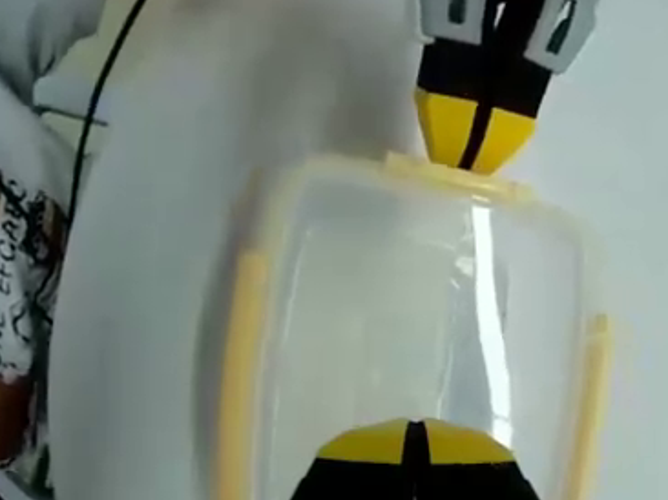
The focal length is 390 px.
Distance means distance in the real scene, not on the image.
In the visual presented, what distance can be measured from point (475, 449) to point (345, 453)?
3.3 centimetres

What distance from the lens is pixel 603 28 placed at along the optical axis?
0.275m

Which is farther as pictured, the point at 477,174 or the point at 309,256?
the point at 309,256

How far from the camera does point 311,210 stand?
0.216m

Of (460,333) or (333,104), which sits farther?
(333,104)

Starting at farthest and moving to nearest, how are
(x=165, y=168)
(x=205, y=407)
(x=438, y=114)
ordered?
(x=165, y=168) → (x=205, y=407) → (x=438, y=114)

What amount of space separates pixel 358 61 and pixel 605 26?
0.919 feet

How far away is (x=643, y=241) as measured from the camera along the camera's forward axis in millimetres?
225

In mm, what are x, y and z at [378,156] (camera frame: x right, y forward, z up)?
(26, 225, 56)

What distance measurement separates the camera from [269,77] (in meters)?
0.234

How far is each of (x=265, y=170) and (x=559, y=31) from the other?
0.555 ft

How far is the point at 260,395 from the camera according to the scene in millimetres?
194

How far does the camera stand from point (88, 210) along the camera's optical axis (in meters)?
0.210

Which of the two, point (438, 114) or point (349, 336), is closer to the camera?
point (438, 114)

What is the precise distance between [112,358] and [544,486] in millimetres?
276

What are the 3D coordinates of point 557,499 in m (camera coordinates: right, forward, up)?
(0.137, 0.181, -0.166)

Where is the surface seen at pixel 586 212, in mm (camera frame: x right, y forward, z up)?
(175, 227, 27)

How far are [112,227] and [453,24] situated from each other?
21.1 centimetres

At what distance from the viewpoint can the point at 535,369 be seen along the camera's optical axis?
0.662 ft

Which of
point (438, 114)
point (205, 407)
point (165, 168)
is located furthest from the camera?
point (165, 168)

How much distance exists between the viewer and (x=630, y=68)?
26.6 centimetres

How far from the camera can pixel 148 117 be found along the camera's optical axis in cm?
22.5

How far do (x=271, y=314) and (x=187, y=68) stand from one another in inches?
6.93
